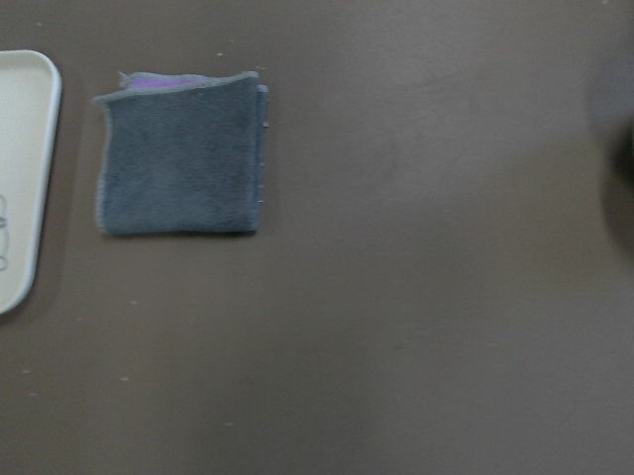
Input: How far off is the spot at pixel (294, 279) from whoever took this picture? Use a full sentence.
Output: The camera sees the spot at pixel (294, 279) at a depth of 0.334 metres.
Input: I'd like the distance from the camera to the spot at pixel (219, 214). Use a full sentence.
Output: The camera depth at the spot at pixel (219, 214) is 0.338 metres.
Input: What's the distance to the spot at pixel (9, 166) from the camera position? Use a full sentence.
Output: The camera is separated from the spot at pixel (9, 166) by 0.376 metres.
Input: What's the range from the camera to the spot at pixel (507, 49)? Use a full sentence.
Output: Along the camera's viewing axis, the spot at pixel (507, 49) is 0.346 metres out.
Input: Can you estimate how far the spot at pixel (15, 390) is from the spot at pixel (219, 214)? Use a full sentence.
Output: The vector from the spot at pixel (219, 214) to the spot at pixel (15, 390) has a length of 0.205 metres.
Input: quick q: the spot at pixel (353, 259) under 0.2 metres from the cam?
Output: No.
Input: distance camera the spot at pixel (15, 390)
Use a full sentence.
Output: The distance between the camera and the spot at pixel (15, 390) comes out to 0.344 metres.
